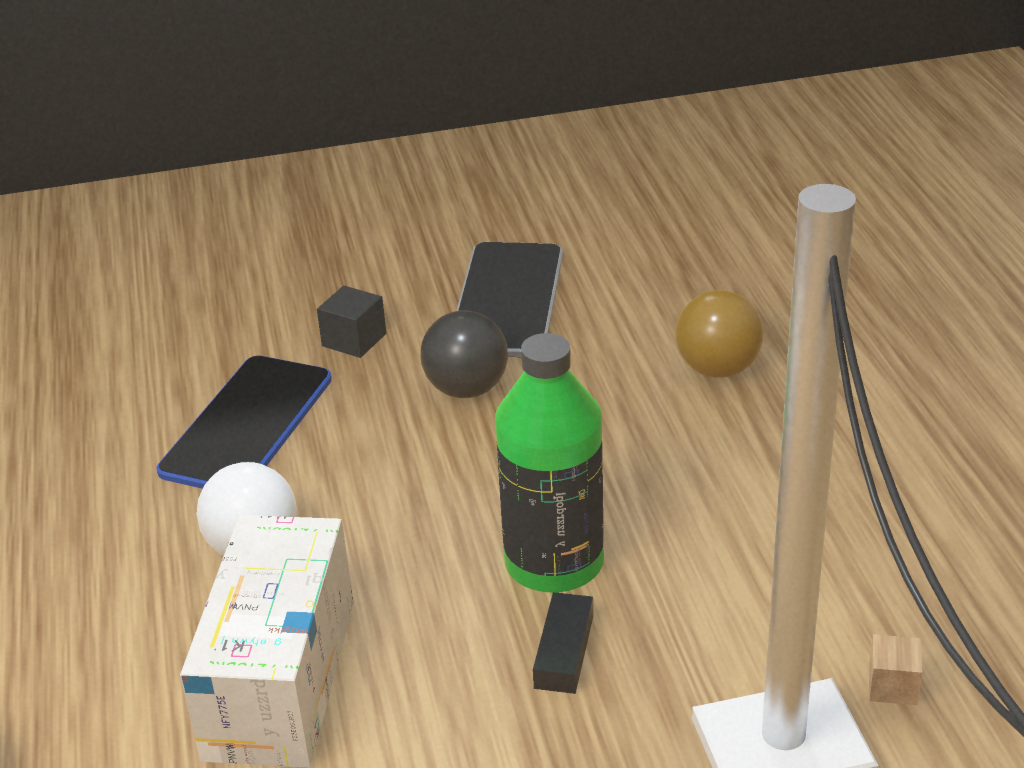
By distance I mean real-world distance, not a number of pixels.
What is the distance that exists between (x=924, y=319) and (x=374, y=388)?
1.452 ft

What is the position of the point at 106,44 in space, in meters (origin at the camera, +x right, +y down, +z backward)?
(-0.367, -0.307, -1.474)

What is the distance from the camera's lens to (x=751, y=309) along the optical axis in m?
1.225

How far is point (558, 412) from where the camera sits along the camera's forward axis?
0.998m

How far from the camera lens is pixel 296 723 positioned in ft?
3.079

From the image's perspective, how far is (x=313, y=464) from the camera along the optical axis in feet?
3.905

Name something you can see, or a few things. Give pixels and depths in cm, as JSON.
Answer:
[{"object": "block", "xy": [351, 321], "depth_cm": 127.6}, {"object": "ball", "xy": [241, 499], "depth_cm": 106.8}]

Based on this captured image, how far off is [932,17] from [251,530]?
97.9 centimetres

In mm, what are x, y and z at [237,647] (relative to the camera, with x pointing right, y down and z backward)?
(-158, 152, -939)

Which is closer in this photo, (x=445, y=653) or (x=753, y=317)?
(x=445, y=653)

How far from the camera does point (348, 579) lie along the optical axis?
1.052 metres

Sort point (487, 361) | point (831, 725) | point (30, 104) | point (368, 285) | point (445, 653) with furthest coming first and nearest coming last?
point (30, 104) → point (368, 285) → point (487, 361) → point (445, 653) → point (831, 725)

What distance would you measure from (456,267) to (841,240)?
27.25 inches

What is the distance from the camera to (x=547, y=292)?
1345mm

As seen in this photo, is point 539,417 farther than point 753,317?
No

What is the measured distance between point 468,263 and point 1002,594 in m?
0.553

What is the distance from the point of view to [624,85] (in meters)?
1.616

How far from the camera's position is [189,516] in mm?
1150
